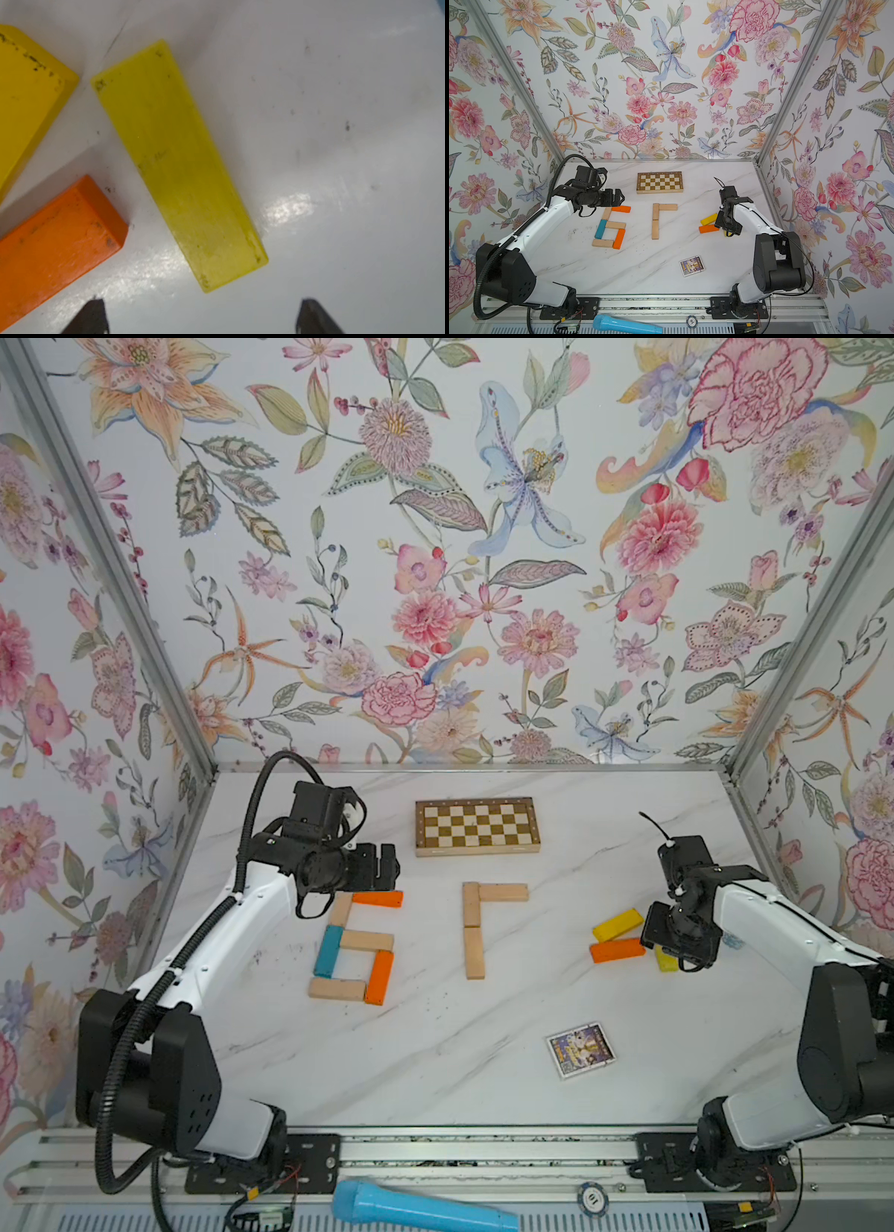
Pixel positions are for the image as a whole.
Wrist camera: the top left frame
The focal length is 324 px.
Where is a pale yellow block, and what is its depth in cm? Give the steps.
Position in the image: (178, 165)
Edges: (127, 59), (235, 280)
Span in pixels = sqrt((235 - 127)^2 + (280 - 59)^2) = 246 px
Real span ≈ 8.5 cm
Depth = focal length * real span / span in pixels = 324 * 8.5 / 246 = 11.2 cm
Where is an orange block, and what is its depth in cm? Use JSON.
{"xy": [18, 265], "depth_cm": 12.4}
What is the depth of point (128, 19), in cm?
11.9
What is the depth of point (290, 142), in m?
0.13
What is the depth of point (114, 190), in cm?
13.4
